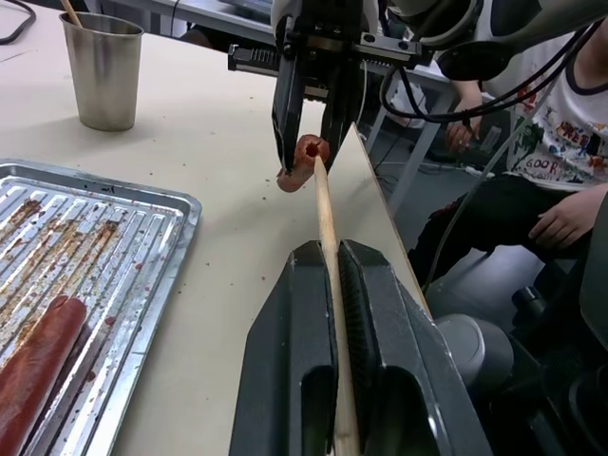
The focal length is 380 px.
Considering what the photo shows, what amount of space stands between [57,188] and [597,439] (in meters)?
0.421

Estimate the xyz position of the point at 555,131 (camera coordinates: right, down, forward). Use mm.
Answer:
(809, -320, 1153)

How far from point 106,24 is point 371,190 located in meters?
0.288

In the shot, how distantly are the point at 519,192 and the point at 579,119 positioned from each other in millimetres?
287

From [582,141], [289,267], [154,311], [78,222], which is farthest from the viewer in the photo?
[582,141]

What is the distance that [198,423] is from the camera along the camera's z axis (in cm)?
15.7

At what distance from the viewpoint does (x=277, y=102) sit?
0.712ft

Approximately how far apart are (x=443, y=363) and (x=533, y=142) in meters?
1.410

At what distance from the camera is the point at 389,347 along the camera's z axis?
0.201ft

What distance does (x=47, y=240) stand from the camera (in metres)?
0.219

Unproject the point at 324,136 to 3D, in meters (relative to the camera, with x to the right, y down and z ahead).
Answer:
(0.017, -0.063, 0.243)

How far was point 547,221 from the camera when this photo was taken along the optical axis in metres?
0.870

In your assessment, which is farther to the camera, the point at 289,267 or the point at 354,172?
the point at 354,172

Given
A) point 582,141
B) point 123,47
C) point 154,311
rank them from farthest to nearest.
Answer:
point 582,141 > point 123,47 > point 154,311

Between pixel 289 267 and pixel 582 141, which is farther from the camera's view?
pixel 582 141

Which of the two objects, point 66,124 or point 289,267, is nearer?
point 289,267

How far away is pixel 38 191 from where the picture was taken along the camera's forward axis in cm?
25.0

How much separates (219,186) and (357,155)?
0.607 feet

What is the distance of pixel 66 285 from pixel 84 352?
4.4cm

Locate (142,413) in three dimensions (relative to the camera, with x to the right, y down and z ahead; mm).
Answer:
(-64, 75, 156)

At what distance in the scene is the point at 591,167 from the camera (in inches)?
43.20

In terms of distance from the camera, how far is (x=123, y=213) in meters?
0.253

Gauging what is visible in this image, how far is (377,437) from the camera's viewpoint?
0.063 m
